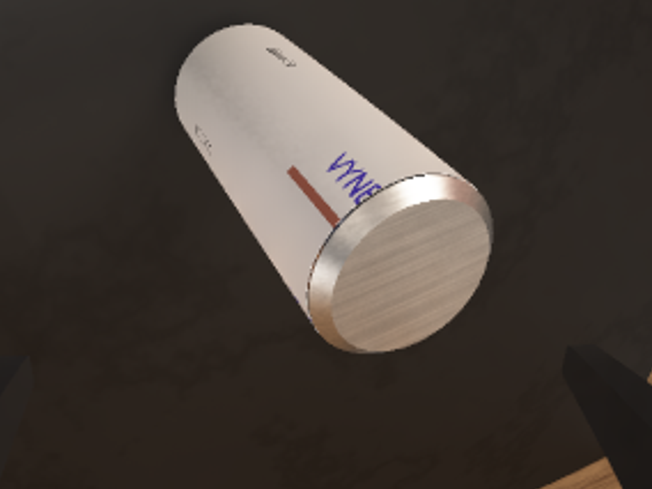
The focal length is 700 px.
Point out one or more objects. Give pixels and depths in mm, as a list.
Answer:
- can [334,191]: 163 mm

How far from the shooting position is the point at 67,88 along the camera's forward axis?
240 millimetres

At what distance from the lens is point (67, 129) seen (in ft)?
0.816

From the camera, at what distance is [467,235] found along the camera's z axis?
171 mm

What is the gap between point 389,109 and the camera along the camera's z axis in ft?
1.009

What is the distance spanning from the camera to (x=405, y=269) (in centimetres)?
16.8

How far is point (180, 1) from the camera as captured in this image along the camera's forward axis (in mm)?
241
